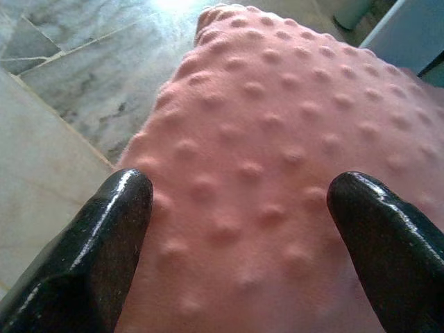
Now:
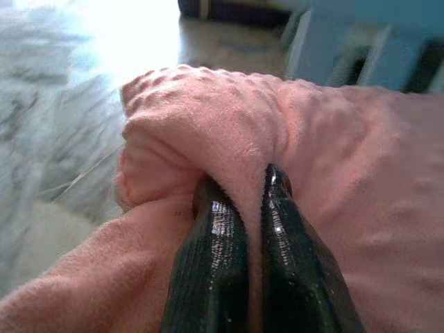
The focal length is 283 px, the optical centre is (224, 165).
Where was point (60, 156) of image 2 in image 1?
[41, 18]
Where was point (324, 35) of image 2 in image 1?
out of view
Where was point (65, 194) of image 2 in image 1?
[36, 71]
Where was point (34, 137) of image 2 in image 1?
out of view
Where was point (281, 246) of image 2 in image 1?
moved
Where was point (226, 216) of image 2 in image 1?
moved
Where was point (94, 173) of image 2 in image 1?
[79, 56]
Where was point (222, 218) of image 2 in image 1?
moved
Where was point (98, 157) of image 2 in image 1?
[90, 37]
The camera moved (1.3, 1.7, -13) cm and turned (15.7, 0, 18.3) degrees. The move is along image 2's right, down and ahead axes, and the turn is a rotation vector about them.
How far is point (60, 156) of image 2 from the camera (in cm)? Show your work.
Same point in image 1: (41, 18)
Lens distortion: small
Corrected for the turn = (41, 18) rotated by (-15.7, 0, -18.3) degrees = (31, 163)
Disparity in x = 31 − 60 = -29 px
Pixels from centre = 31 − 224 = -193 px
Depth = (focal length × move right − pixels from centre × move ahead) ÷ disparity = (283 × 1.3 − (-193) × (-13)) ÷ (-29) = (367.9 − 2509) ÷ (-29) = -2141.1 ÷ (-29) = 73.8 cm
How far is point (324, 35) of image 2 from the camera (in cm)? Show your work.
Same point in image 1: out of view, so can't triangulate
Depth ≈ 31.5 cm
